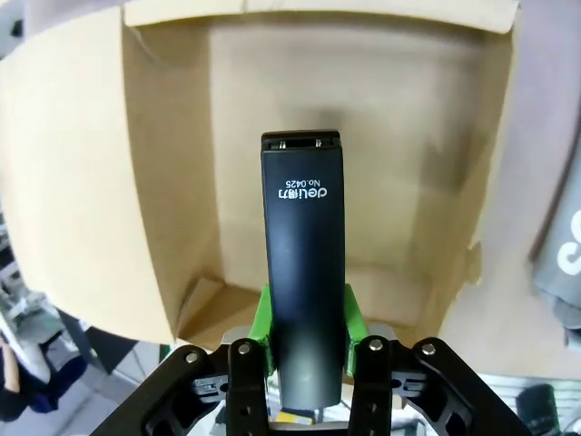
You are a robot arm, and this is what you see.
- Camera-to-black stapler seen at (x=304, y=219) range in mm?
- 115 millimetres
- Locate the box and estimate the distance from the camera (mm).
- (x=172, y=181), 211 millimetres
